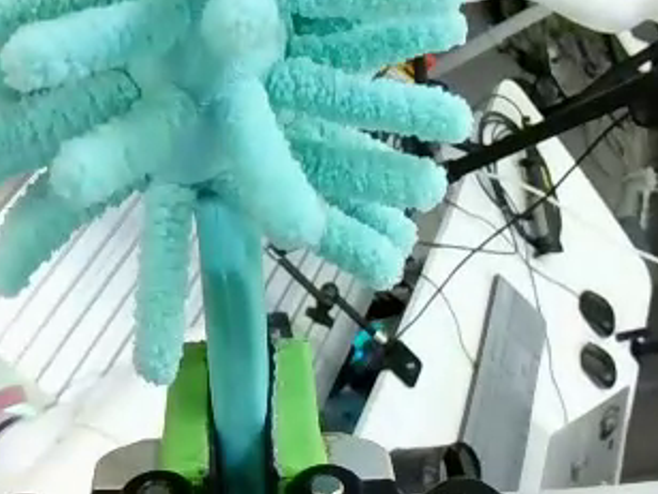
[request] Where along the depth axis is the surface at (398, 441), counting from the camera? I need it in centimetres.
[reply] Approximately 98 centimetres
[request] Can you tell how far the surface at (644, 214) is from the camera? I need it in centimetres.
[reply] Approximately 364 centimetres
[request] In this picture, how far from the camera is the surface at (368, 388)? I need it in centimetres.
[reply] Approximately 99 centimetres
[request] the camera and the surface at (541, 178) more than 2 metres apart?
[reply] No
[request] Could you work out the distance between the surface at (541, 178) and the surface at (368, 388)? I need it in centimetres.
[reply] Approximately 56 centimetres
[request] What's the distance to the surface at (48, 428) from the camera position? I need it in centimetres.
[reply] Approximately 53 centimetres
